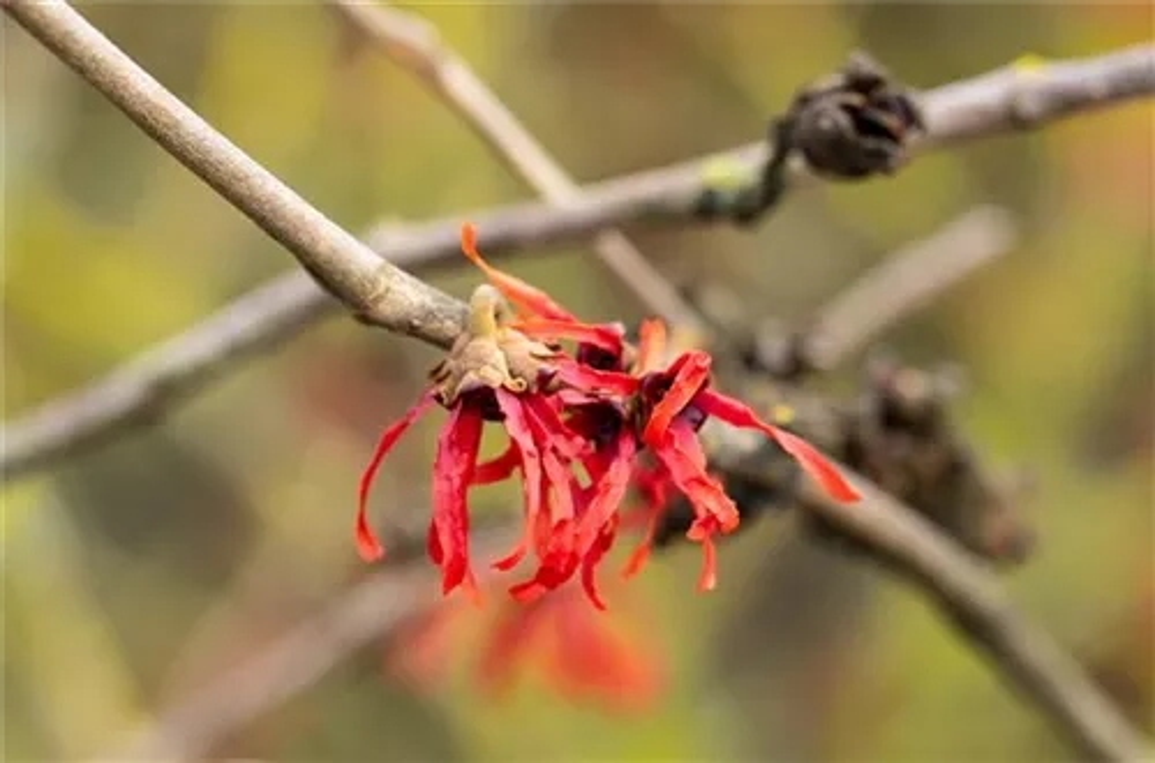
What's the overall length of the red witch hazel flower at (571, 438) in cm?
3.3 centimeters
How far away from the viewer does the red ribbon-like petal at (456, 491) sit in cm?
17.3 centimeters
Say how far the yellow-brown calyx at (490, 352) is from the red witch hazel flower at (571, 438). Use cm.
0.9 centimeters
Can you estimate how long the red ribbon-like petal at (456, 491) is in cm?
1.4 centimeters
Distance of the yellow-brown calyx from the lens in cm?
17.3 centimeters
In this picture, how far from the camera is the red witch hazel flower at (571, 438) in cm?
17.6 centimeters
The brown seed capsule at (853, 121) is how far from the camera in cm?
22.0 centimeters
